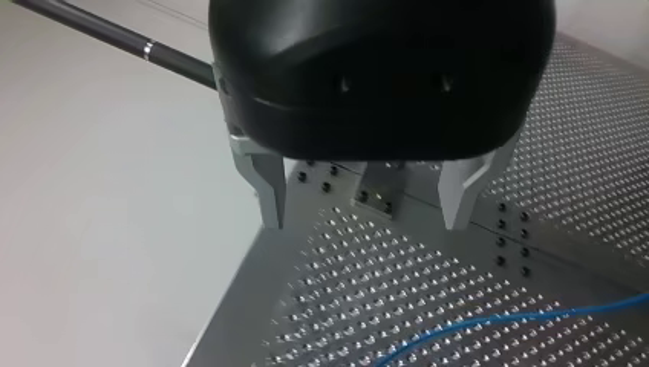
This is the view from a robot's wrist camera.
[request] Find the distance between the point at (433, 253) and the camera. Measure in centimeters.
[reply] That's 50 centimeters.
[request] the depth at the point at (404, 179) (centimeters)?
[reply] Around 57 centimeters.
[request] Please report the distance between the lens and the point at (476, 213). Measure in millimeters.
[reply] I'd say 565 millimeters.
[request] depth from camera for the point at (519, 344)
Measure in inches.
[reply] About 18 inches from the camera.
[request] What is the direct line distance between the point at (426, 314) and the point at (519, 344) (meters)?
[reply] Estimated: 0.10 meters.
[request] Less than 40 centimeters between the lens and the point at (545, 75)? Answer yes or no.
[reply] no
